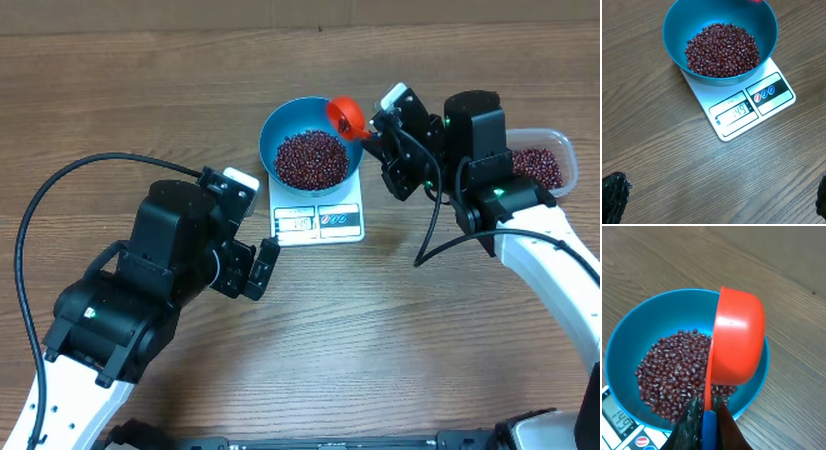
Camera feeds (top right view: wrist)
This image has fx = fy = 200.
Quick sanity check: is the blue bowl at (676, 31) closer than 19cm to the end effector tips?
No.
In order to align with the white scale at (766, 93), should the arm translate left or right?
right
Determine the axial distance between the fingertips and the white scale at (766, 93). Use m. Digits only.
0.260
